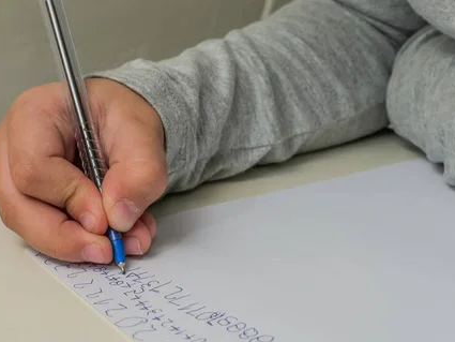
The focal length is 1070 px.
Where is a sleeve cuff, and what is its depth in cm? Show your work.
Position in the image: (164, 107)
Endpoints: (134, 60), (190, 163)
Size in pixels = sqrt((190 - 134)**2 + (163 - 60)**2) = 117 px
Real size ~ 5.7 cm
Distance from the camera = focal length * real size / size in pixels = 1070 * 5.7 / 117 = 52.1 cm
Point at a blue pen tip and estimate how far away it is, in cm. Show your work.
Position in the image: (117, 249)
Endpoints: (112, 229), (123, 271)
Size in pixels = sqrt((123 - 112)**2 + (271 - 229)**2) = 43 px
Real size ~ 1.9 cm
Distance from the camera = focal length * real size / size in pixels = 1070 * 1.9 / 43 = 47.3 cm
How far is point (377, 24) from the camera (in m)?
0.616
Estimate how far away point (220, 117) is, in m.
0.546
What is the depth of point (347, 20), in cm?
61.3
